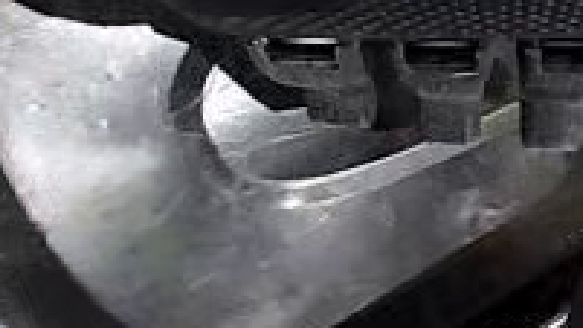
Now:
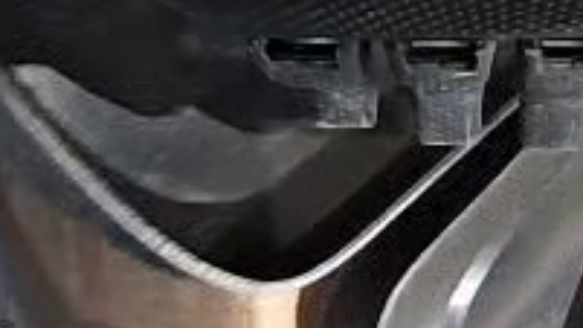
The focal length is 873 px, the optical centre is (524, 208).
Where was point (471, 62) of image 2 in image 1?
on the gripper
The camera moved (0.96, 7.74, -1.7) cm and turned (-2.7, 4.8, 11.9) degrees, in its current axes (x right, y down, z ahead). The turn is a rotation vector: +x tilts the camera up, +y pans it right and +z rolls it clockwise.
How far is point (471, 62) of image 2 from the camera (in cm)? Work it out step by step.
Same point in image 1: it moves with the camera, so can't triangulate
Depth ≈ 12.4 cm
